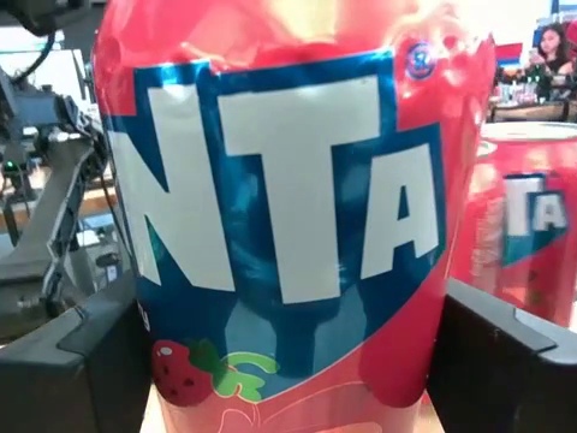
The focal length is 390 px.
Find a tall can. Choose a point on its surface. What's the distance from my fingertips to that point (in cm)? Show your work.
Where the fingertips would meet: at (292, 279), depth ≈ 10.9 cm
Tall can: at (293, 108), depth ≈ 5.2 cm
Ahead = object depth - fingertip depth = 5.2 - 10.9 = -5.7 cm
Right of the fingertips ≈ -0.5 cm
Down from the fingertips ≈ -3.2 cm
Distance = √(ahead² + right² + down²) = √((-5.7)² + (-0.5)² + (-3.2)²) = 6.6 cm
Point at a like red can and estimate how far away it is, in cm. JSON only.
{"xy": [486, 214], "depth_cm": 17.6}
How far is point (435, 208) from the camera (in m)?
0.063
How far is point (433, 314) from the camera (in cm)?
7.4
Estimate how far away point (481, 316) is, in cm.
7.3
